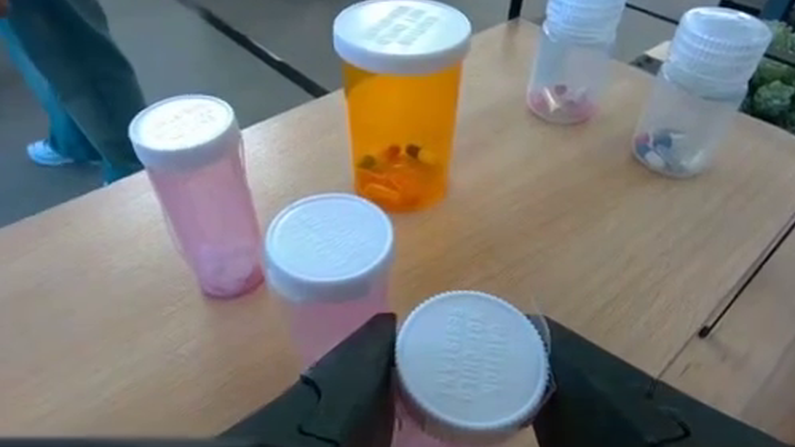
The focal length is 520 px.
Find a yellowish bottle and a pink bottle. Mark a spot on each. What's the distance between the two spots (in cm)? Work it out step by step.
Yellowish bottle: pixel (403, 37), depth ≈ 16.3 cm
Pink bottle: pixel (185, 133), depth ≈ 13.4 cm
Difference in the image plane ≈ 6.7 cm
Depth difference = 16.3 - 13.4 = 2.9 cm
Straight-line distance = √(difference in the image plane² + depth difference²) = √(6.7² + 2.9²) = 7.3 cm
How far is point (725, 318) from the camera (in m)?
0.351
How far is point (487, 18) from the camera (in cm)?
256.2
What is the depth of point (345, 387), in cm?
7.2
